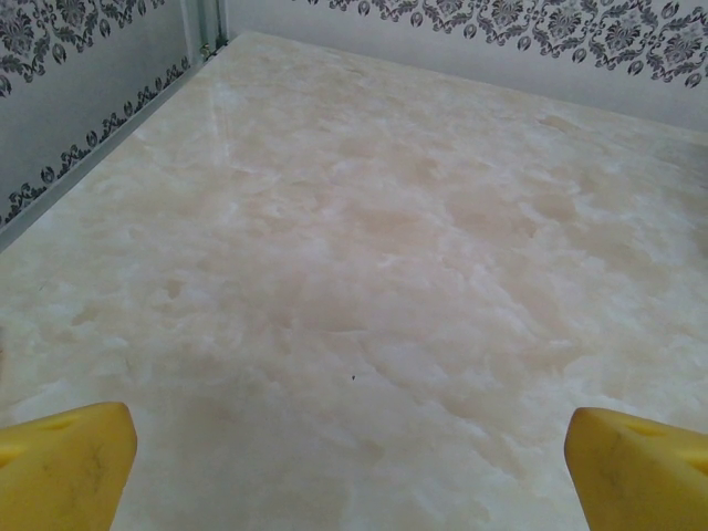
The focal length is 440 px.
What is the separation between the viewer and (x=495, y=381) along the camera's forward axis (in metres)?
0.243

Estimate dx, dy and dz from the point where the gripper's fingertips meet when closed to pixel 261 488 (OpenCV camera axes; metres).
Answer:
(-0.039, 0.064, 0.101)

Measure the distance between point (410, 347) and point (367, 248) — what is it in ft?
0.262

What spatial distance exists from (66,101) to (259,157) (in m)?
0.176

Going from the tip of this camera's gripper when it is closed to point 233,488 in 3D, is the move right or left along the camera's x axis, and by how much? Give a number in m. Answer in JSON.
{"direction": "left", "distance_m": 0.051}

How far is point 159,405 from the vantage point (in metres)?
0.214

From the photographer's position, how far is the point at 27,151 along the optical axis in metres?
0.340

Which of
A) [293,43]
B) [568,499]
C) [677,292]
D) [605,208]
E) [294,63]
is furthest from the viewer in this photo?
[293,43]

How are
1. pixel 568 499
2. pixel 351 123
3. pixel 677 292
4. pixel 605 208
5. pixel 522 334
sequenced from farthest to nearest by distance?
pixel 351 123, pixel 605 208, pixel 677 292, pixel 522 334, pixel 568 499

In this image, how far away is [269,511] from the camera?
0.189 meters

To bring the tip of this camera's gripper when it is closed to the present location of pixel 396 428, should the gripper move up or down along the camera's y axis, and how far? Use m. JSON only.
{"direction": "down", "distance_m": 0.046}

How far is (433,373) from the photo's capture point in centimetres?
24.3

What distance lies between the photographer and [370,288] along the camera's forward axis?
0.910ft

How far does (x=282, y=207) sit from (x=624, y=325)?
244 millimetres

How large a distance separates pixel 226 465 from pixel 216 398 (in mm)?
34

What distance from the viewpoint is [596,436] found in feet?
0.275

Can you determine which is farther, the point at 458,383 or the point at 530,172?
the point at 530,172

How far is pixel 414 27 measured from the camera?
1.582ft

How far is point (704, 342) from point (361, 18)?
448 mm

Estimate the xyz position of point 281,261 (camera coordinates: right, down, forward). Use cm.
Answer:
(-4.2, -0.5, 28.4)

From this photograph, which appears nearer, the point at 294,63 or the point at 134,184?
the point at 134,184

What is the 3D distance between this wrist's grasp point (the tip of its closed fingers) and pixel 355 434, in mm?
131

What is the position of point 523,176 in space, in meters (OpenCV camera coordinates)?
(0.154, -0.081, 0.377)

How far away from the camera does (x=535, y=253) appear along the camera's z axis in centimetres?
31.5

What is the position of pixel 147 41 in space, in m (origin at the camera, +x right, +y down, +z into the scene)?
(-0.207, -0.236, 0.447)

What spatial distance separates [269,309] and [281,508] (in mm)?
108

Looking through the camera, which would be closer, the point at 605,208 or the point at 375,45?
the point at 605,208
